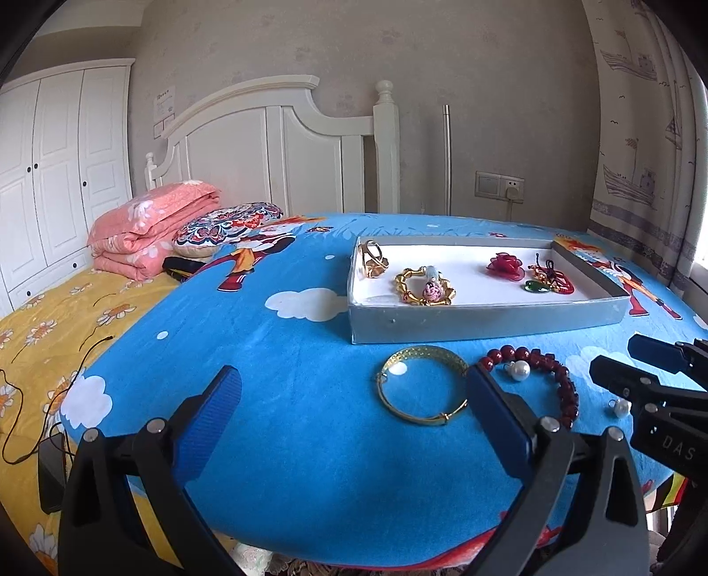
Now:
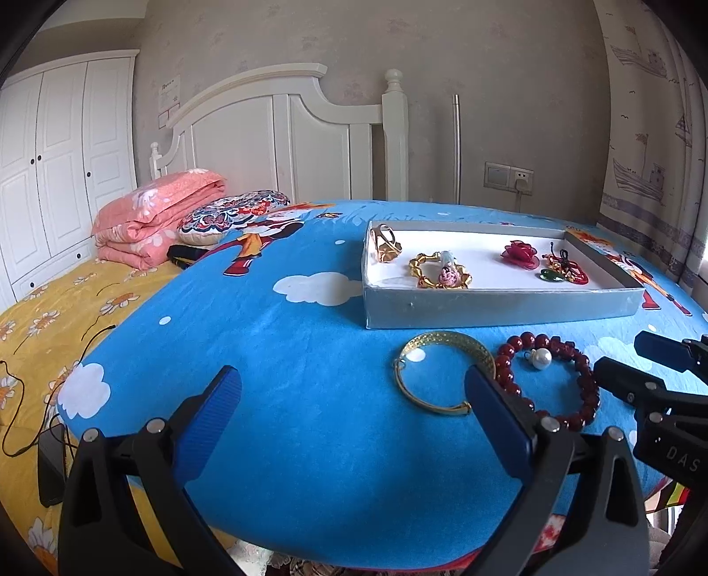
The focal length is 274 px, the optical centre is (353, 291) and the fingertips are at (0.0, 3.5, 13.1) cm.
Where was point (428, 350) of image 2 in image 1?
[409, 364]
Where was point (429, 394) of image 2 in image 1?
[409, 405]
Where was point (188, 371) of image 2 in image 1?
[186, 382]
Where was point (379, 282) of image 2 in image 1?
[363, 300]
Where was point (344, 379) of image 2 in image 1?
[330, 392]
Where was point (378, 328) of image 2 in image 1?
[363, 343]
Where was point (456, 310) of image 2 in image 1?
[438, 325]
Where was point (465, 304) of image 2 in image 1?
[447, 319]
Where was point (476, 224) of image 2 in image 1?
[463, 237]
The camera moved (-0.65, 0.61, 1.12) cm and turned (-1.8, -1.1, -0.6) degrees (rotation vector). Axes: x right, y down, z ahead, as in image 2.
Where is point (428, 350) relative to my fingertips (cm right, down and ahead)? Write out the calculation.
Same point in image 1: (409, 364)
Lens distortion: small
Corrected for the turn = (409, 364) rotated by (1.8, 1.1, 0.6) degrees = (413, 356)
Parallax in x = 413 - 428 = -15 px
Pixels from centre = 413 - 353 = 60 px
Depth = (focal length * move right - pixels from centre * move ahead) / parallax = (274 * (-0.65) - 60 * 1.12) / (-15) = (-178.1 - 67.2) / (-15) = -245.3 / (-15) = 16.4 cm
Right of the camera ~ 4.7 cm
Down from the camera ~ 3.6 cm
From the fingertips = (right, down, depth) - fingertips = (4.7, 3.6, 16.4) - (0.0, 3.5, 13.1) = (4.7, 0.1, 3.3) cm
Would closing now pinch that exact spot? no
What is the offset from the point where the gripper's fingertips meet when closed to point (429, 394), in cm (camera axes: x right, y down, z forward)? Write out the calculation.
Same point in image 1: (409, 405)
Lens distortion: too large to triangulate
Depth by eye ~ 13.8 cm
Right of the camera ~ 4.2 cm
Down from the camera ~ 5.6 cm
From the fingertips = (right, down, depth) - fingertips = (4.2, 5.6, 13.8) - (0.0, 3.5, 13.1) = (4.2, 2.1, 0.7) cm
Would closing now pinch that exact spot? no
